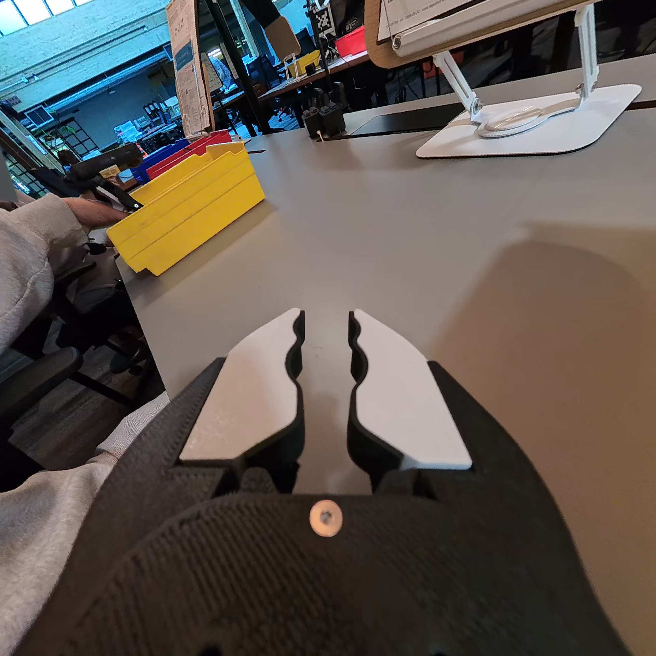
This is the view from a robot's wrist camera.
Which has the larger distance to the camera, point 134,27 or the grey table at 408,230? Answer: Point 134,27
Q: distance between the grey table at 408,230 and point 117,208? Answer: 50.8 centimeters
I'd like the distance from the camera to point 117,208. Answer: 49.0 centimeters
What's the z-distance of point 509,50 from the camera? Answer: 260.8 centimeters
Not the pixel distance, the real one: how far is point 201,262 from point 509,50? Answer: 382.5 centimeters
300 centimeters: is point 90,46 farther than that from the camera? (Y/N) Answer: Y
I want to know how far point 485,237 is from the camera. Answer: 26.5 centimeters
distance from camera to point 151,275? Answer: 52.3 centimeters
